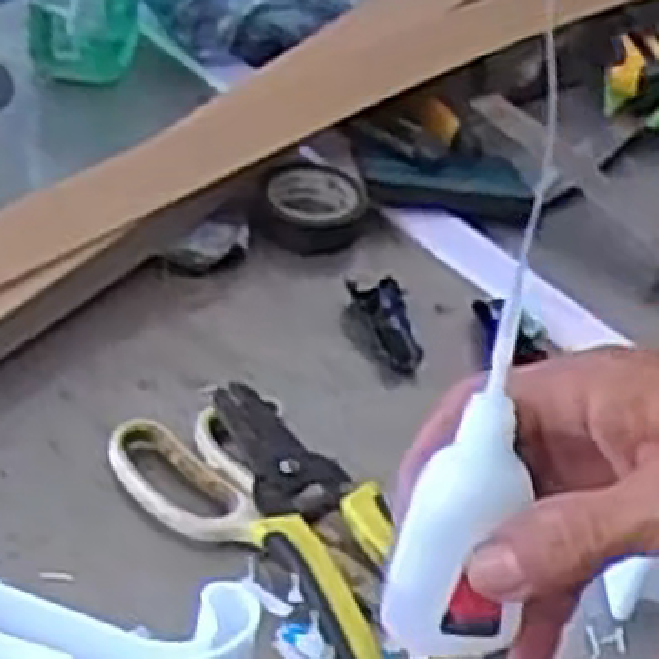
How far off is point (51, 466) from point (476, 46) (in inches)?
15.09

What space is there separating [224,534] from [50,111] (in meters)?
0.336

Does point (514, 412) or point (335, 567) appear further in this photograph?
point (335, 567)

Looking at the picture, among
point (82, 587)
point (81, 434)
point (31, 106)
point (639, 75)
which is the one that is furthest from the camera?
point (639, 75)

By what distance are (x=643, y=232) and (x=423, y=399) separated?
0.191 metres

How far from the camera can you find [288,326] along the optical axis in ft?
2.335

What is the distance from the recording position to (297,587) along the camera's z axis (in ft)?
1.850

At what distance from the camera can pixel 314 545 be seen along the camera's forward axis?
0.569 m

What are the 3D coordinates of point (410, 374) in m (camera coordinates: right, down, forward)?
(0.039, 0.022, 0.695)

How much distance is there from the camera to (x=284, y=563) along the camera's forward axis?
56.8 centimetres

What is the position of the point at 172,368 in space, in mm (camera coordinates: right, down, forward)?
(-73, 18, 667)

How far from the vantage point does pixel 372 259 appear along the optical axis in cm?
75.8

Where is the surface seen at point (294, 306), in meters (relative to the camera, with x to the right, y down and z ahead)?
(-0.018, -0.011, 0.724)

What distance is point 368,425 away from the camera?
645 mm

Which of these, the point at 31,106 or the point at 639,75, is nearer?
the point at 31,106

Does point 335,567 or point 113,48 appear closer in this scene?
point 335,567

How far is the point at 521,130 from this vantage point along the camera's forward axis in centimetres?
83.4

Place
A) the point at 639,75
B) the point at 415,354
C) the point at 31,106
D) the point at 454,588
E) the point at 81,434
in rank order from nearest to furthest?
the point at 454,588
the point at 81,434
the point at 415,354
the point at 31,106
the point at 639,75

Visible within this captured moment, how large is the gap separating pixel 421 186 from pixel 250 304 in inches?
5.31

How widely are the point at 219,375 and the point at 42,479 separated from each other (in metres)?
0.106

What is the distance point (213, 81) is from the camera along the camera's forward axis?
2.821 feet

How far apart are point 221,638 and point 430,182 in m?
0.371

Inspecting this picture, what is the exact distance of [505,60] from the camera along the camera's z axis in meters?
0.864
